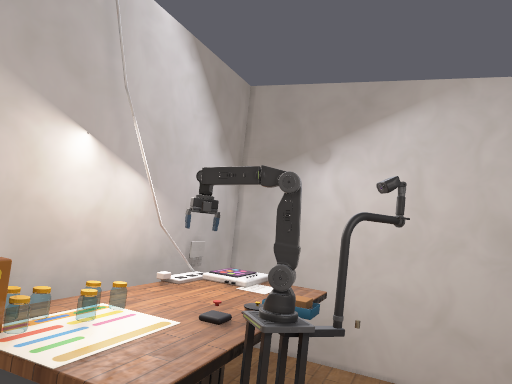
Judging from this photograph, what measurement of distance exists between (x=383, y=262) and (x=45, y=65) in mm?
2871

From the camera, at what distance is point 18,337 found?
121.9 cm

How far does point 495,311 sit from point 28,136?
3.382m

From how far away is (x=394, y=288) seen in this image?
10.879 ft

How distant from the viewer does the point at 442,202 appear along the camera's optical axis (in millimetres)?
3242

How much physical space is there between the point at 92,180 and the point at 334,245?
2.191m

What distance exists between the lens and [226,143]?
3.666 m

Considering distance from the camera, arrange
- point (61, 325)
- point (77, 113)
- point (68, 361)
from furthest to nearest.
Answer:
1. point (77, 113)
2. point (61, 325)
3. point (68, 361)

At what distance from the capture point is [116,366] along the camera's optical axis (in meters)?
1.094

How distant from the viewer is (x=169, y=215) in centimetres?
292.6

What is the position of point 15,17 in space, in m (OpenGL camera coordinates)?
(-1.082, 0.785, -1.748)

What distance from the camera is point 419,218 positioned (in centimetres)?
329.7

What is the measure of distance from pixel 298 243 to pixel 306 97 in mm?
2751

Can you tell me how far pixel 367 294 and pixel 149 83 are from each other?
2.472m

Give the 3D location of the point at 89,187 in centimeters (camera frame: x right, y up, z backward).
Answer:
(-94.6, 2.6, -220.7)

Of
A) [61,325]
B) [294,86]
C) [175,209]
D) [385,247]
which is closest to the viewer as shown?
[61,325]

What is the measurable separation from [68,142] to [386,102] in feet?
8.743

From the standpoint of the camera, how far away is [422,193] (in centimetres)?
330.9

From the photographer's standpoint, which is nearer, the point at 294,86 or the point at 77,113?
the point at 77,113

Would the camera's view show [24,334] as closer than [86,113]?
Yes

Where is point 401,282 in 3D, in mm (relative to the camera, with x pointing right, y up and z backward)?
(1235, -768, -3300)

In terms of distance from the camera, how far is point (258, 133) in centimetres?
396.9

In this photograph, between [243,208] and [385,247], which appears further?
[243,208]
